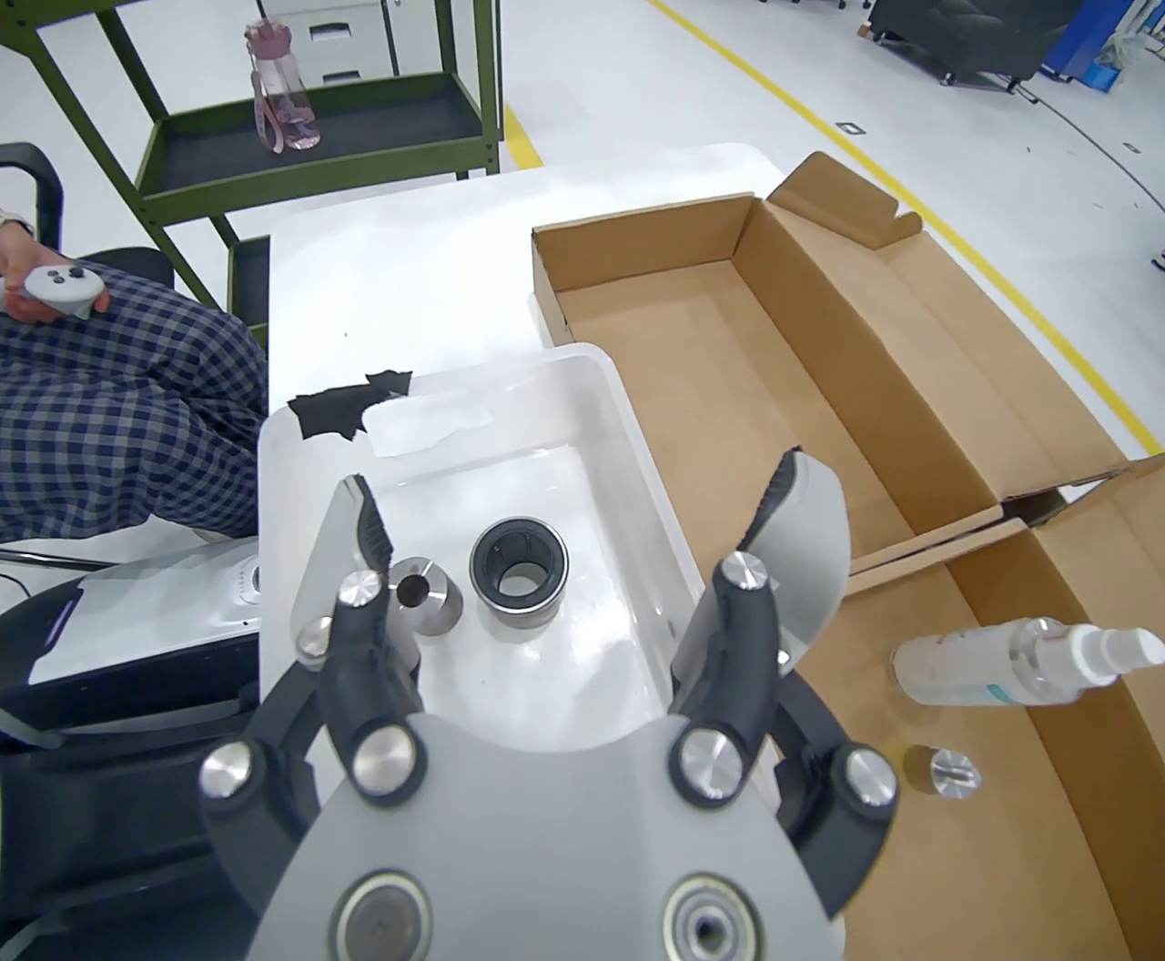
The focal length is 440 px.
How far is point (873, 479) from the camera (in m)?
0.322
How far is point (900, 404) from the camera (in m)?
0.294
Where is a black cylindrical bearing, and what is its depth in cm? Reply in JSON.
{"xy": [515, 541], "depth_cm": 24.3}
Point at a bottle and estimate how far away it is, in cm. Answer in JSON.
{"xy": [280, 98], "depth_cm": 77.1}
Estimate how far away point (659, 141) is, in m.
1.727
